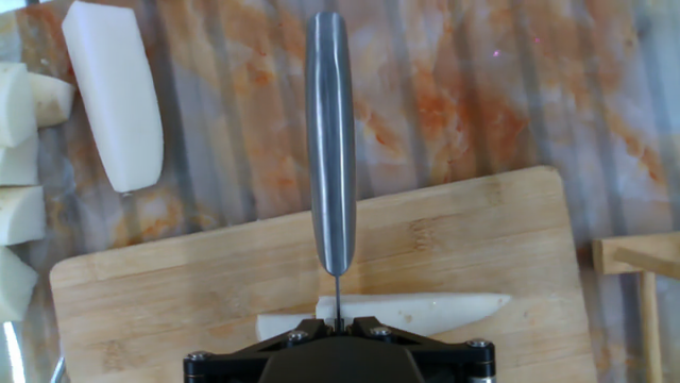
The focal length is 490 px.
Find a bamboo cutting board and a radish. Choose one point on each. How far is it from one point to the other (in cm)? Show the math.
Bamboo cutting board: at (159, 299), depth ~ 31.9 cm
Radish: at (100, 27), depth ~ 32.0 cm
Gap across the image ~ 17.7 cm
Depth gap = 32.0 - 31.9 = 0.1 cm
Total distance = sqrt(gap across the image**2 + depth gap**2) = sqrt(17.7**2 + 0.1**2) = 17.7 cm
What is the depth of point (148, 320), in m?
0.319
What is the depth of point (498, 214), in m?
0.309
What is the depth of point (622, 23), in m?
0.331
